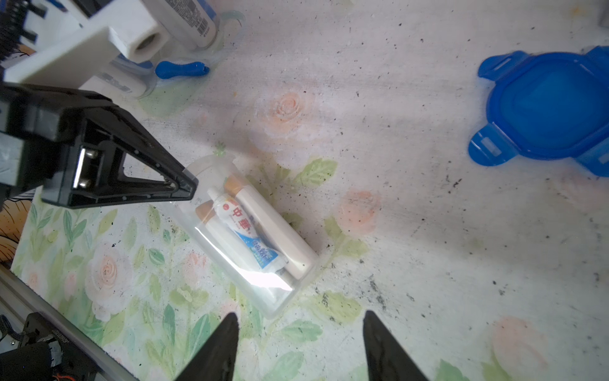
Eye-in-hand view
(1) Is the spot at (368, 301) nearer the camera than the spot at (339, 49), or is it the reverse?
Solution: spot at (368, 301)
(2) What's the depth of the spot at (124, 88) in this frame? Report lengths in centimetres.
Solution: 35.0
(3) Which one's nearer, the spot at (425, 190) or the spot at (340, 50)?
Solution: spot at (425, 190)
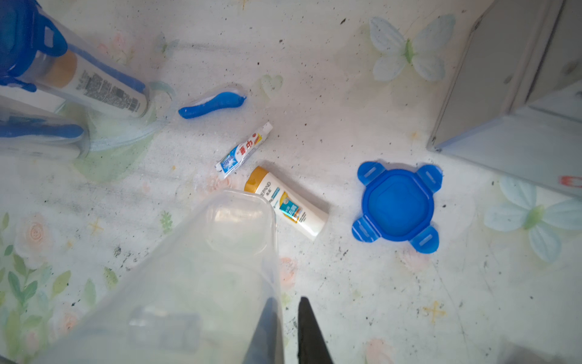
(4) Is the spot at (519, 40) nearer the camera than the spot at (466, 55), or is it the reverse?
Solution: spot at (519, 40)
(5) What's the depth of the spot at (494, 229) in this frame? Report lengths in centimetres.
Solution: 25.1
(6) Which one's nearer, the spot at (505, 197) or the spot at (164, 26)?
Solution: spot at (505, 197)
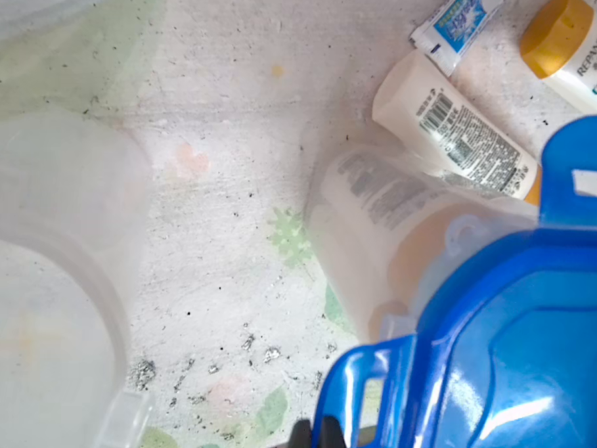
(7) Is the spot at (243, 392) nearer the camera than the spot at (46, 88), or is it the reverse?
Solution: spot at (46, 88)
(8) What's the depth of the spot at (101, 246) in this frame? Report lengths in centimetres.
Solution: 21.9
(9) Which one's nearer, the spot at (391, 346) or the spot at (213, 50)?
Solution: spot at (391, 346)
